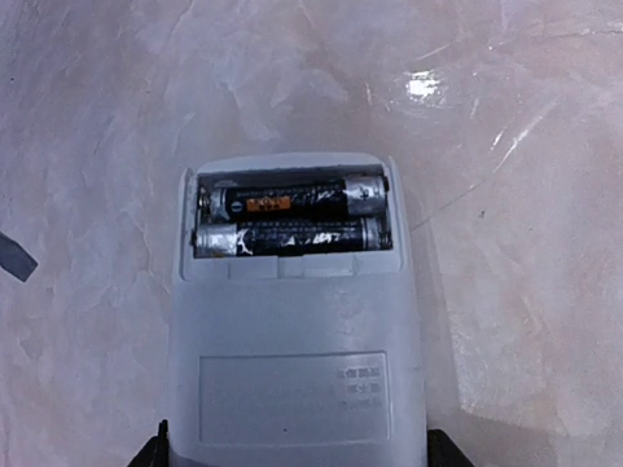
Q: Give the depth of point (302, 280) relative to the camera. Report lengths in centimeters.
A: Approximately 9.7 centimeters.
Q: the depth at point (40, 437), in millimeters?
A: Approximately 168 millimeters.
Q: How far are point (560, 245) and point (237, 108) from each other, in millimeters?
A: Approximately 107 millimeters.
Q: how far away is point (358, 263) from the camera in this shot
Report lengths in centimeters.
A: Approximately 9.9 centimeters.
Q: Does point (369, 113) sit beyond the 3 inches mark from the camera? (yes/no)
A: Yes.
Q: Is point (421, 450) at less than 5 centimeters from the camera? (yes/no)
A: No.
